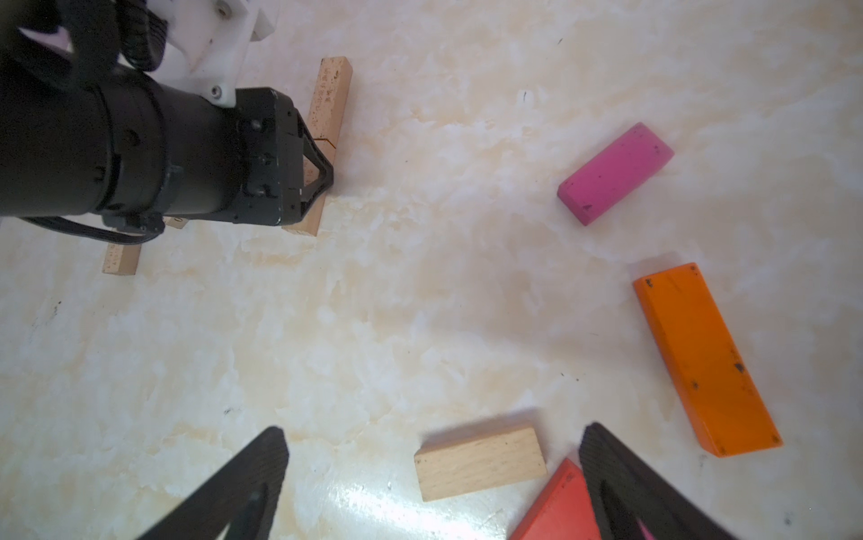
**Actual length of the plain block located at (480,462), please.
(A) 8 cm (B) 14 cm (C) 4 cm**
A

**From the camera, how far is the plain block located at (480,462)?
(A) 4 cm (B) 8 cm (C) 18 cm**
C

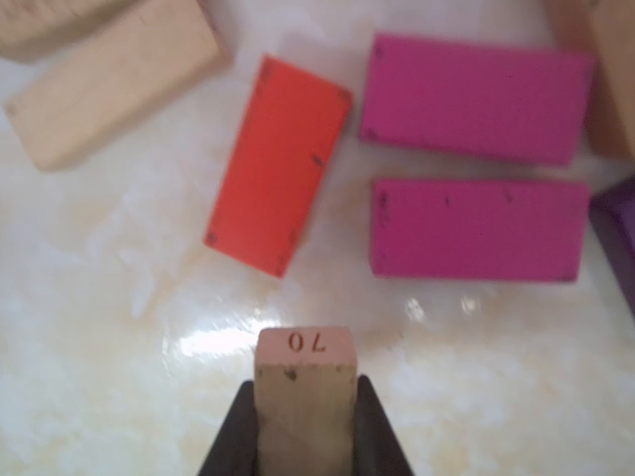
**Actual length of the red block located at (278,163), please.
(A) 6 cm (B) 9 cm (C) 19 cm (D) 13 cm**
A

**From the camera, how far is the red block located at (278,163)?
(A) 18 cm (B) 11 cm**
B

